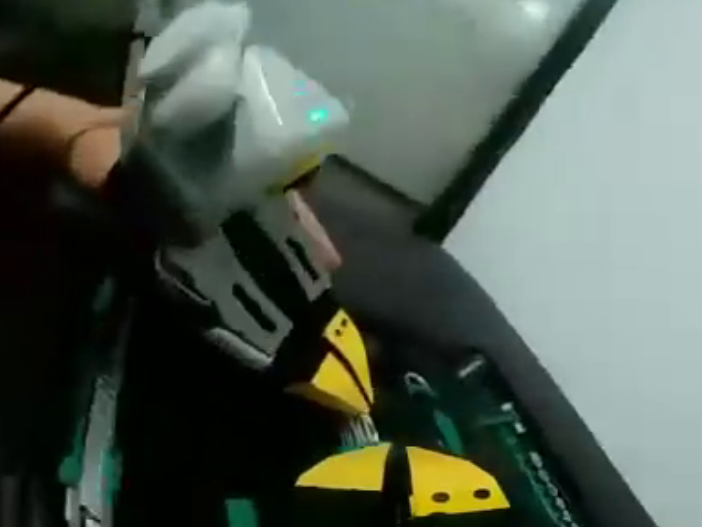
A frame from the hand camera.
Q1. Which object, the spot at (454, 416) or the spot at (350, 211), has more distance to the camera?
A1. spot at (350, 211)

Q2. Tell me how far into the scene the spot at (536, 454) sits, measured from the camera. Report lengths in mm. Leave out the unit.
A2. 272

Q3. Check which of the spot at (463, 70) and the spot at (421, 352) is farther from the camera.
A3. spot at (463, 70)

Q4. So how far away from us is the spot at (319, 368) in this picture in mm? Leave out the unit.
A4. 177

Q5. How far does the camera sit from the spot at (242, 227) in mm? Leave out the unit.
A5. 176

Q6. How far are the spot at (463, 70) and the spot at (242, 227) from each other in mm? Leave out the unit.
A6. 752

